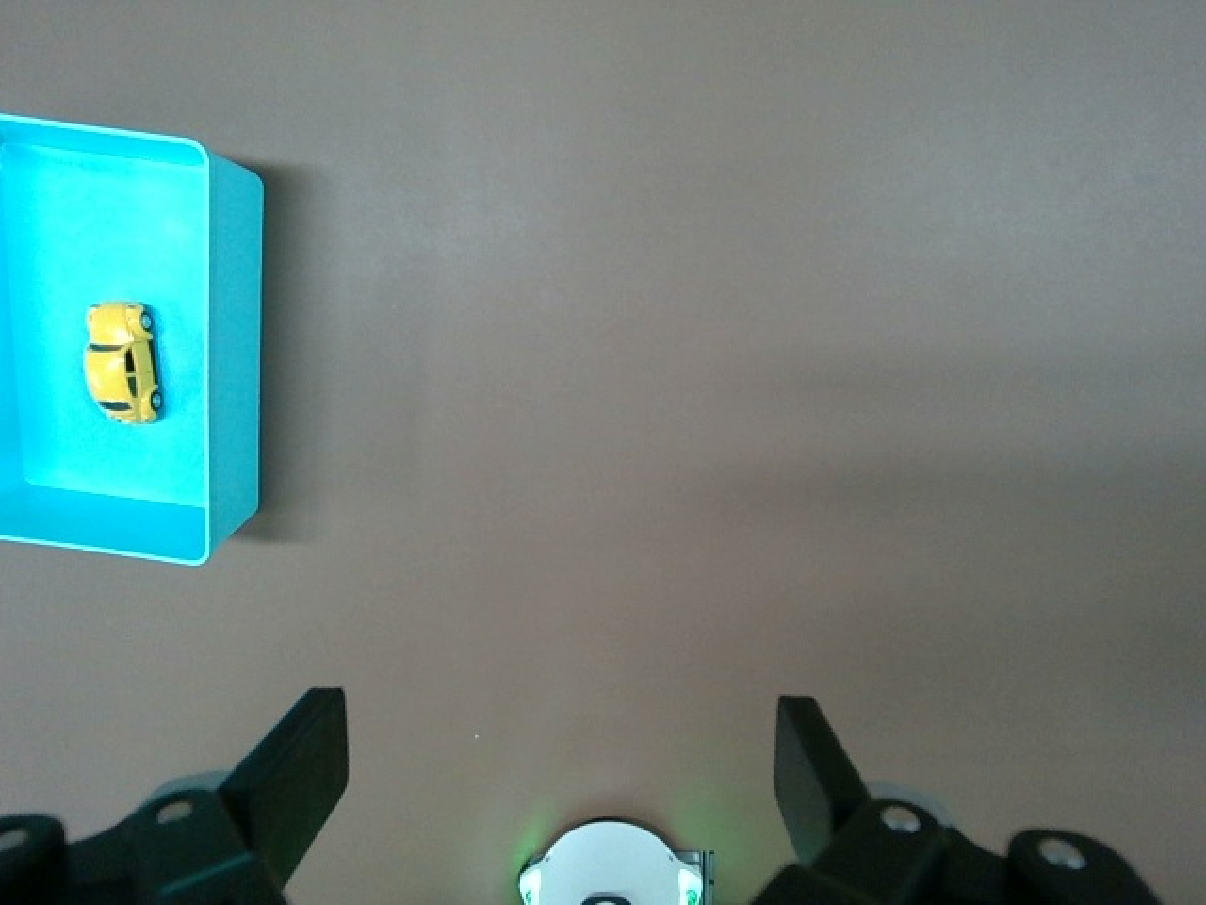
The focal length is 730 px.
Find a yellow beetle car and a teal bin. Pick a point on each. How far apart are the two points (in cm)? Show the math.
Yellow beetle car: pixel (119, 357), depth ≈ 60.5 cm
Teal bin: pixel (115, 215), depth ≈ 61.6 cm
Difference in the image plane ≈ 12.2 cm
Depth difference = 61.6 - 60.5 = 1.1 cm
Total distance = √(difference in the image plane² + depth difference²) = √(12.2² + 1.1²) = 12.2 cm
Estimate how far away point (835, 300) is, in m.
0.616
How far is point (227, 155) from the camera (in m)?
0.601
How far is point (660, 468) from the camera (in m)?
0.655
